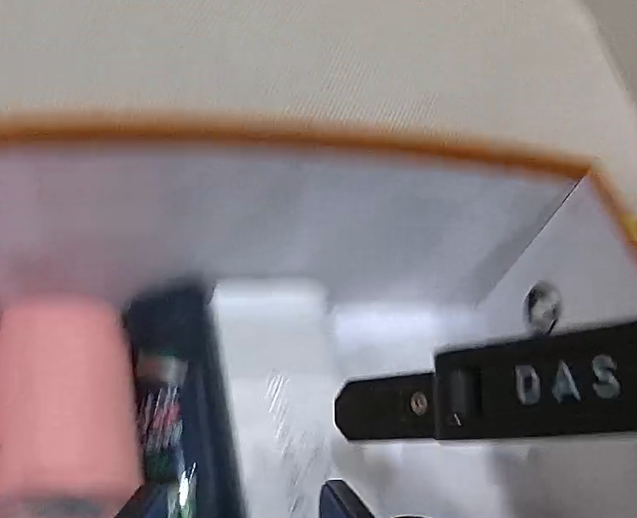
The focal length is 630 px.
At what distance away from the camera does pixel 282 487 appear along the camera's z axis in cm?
21.5

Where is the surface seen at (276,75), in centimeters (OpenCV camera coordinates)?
(-2.1, -10.0, 33.0)

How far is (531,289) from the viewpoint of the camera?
28.7 cm

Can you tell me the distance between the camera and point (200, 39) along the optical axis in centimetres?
32.0

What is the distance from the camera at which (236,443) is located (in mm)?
217

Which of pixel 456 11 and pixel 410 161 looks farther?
pixel 456 11

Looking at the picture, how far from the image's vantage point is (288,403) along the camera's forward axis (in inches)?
9.31

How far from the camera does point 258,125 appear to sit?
199 millimetres

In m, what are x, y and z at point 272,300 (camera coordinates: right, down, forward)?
(-0.019, 0.017, 0.261)

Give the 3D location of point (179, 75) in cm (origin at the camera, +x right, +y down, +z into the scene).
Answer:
(-6.8, -9.5, 30.6)

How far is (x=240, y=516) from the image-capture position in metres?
0.202

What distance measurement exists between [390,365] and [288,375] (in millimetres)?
66

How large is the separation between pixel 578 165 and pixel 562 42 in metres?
0.273

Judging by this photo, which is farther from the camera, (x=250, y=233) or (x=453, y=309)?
(x=453, y=309)

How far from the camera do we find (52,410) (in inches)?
7.19

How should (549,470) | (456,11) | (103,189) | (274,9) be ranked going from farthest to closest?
1. (456,11)
2. (274,9)
3. (549,470)
4. (103,189)

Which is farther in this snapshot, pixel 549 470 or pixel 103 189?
pixel 549 470

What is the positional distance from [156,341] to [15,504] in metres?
0.085

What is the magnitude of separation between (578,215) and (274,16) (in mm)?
201

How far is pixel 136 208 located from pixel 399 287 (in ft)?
0.440

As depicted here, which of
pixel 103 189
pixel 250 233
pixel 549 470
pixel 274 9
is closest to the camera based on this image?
pixel 103 189

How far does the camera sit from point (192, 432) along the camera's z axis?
213 mm

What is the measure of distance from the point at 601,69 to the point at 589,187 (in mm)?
294
